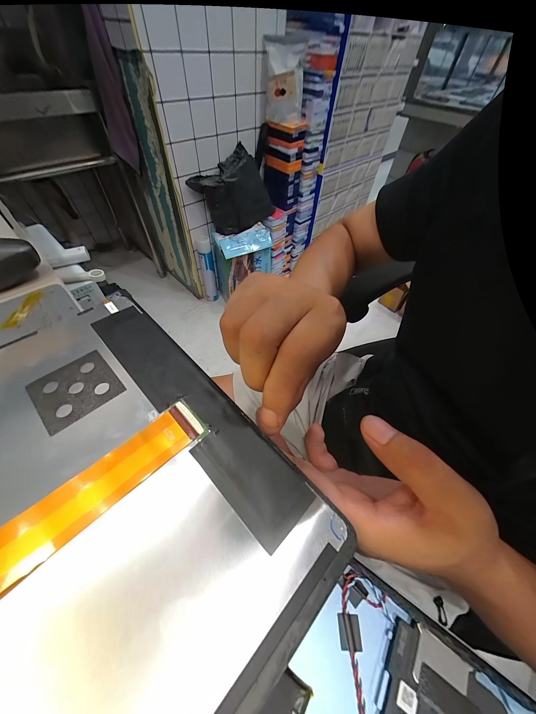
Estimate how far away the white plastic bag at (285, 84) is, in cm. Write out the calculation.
Edge pixels: (285, 34), (286, 123)
Physical size ≈ 33.3 cm
Size in pixels = √((286 − 285)² + (123 − 34)²) = 89 px
Focal length ≈ 240 px
Depth = focal length × physical size / size in pixels = 240 × 33.3 / 89 = 89.8 cm
